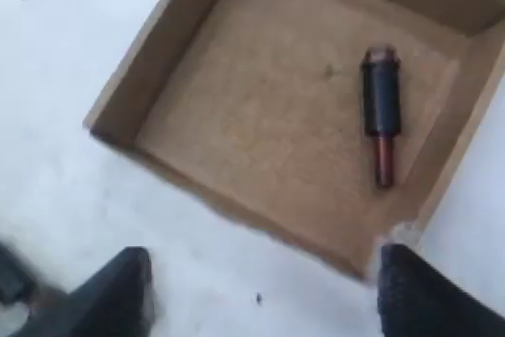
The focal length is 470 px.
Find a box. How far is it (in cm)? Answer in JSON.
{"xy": [232, 93], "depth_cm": 25.9}
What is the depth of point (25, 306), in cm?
24.2
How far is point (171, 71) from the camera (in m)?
0.260
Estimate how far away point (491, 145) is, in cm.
25.6
